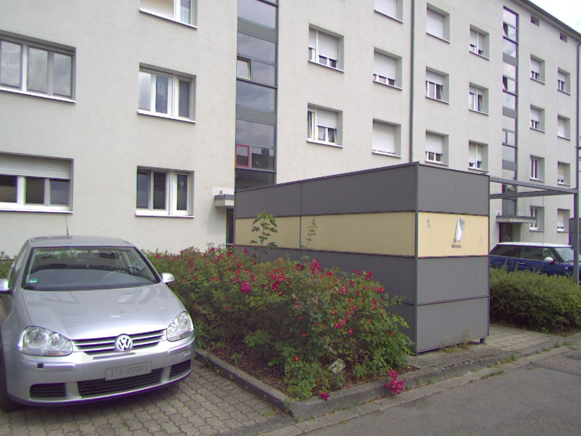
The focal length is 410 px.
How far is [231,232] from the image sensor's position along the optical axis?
28.1ft

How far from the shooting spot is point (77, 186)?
33.4ft

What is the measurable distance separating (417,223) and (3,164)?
380 inches

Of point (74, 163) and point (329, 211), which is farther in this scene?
point (74, 163)

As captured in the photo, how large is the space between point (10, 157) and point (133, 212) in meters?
3.23

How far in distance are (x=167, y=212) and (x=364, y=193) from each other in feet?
25.0

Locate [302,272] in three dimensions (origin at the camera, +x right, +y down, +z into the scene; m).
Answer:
(0.13, 0.62, 4.89)

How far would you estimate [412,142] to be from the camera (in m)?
18.6

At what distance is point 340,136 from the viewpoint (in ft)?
52.5

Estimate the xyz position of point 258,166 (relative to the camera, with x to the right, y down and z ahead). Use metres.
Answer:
(-1.22, -1.85, 15.40)

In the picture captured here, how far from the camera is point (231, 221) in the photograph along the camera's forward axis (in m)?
8.59

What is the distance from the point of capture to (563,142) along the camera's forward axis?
91.0 feet

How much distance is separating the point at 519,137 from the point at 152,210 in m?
21.6

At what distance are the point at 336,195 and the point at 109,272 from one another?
131 inches

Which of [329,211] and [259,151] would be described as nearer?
[329,211]

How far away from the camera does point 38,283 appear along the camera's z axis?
496 cm

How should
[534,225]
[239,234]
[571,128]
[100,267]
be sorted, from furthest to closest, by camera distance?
1. [571,128]
2. [534,225]
3. [239,234]
4. [100,267]

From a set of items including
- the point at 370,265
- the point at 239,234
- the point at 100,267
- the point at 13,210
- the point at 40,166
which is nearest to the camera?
the point at 370,265

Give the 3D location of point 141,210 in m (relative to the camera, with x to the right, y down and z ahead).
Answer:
(-4.31, -0.22, 11.52)

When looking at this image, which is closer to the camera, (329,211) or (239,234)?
(329,211)

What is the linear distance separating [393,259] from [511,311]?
3604 millimetres

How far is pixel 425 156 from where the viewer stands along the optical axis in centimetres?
1965

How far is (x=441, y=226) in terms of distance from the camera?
547 centimetres
